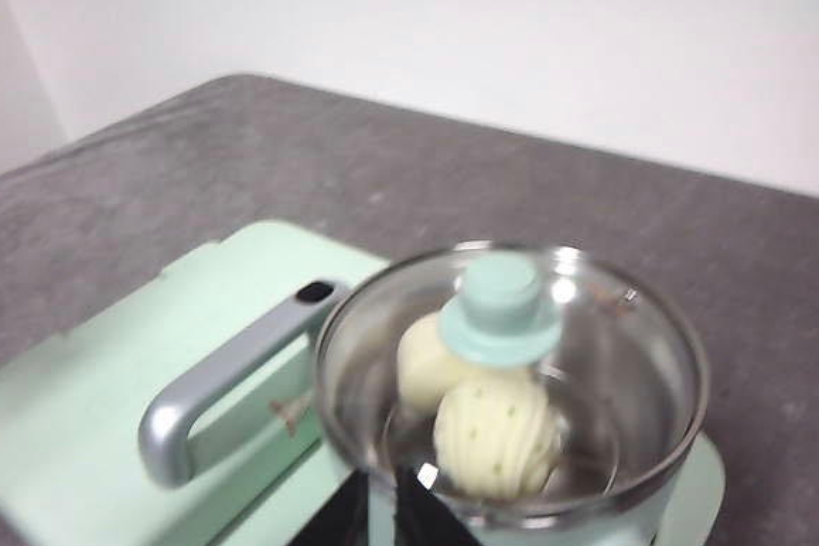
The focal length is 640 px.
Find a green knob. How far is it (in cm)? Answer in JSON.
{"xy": [501, 321], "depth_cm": 24.0}
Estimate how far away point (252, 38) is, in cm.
92.4
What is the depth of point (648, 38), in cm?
61.0
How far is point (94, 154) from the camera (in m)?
0.802
